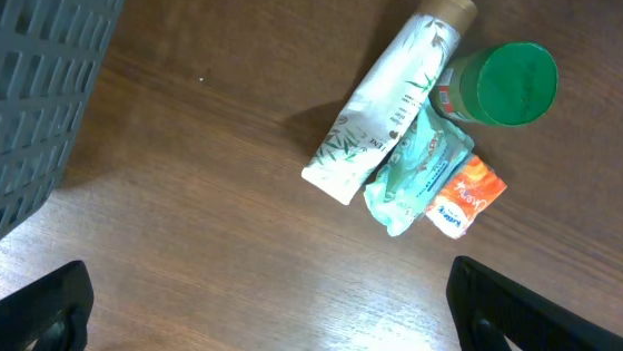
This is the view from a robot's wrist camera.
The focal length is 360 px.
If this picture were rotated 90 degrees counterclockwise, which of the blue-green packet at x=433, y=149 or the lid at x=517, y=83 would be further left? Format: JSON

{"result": "the lid"}

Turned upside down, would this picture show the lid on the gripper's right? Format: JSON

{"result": "no"}

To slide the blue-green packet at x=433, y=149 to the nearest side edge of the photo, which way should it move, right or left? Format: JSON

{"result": "right"}

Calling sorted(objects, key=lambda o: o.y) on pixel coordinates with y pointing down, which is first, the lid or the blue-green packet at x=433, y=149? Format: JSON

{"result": "the lid"}

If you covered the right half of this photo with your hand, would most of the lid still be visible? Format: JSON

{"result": "no"}

